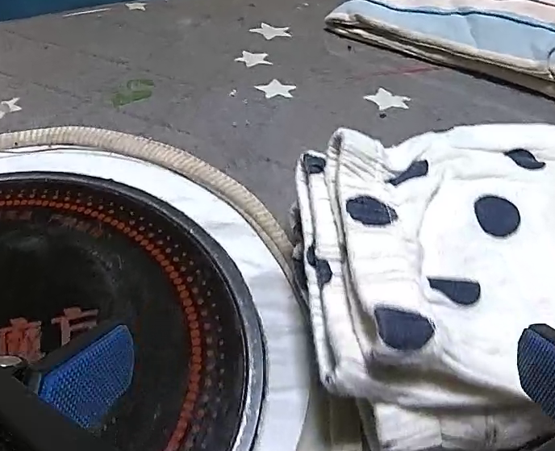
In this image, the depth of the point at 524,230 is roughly 9 in.
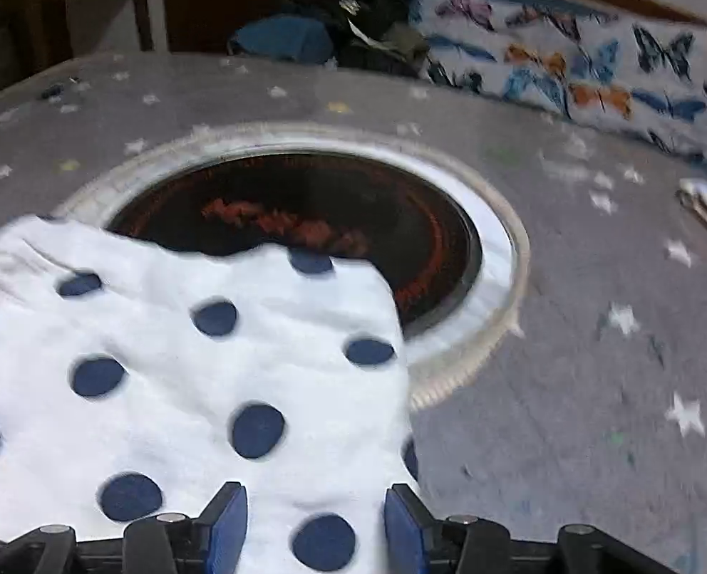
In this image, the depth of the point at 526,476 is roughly 7 in.
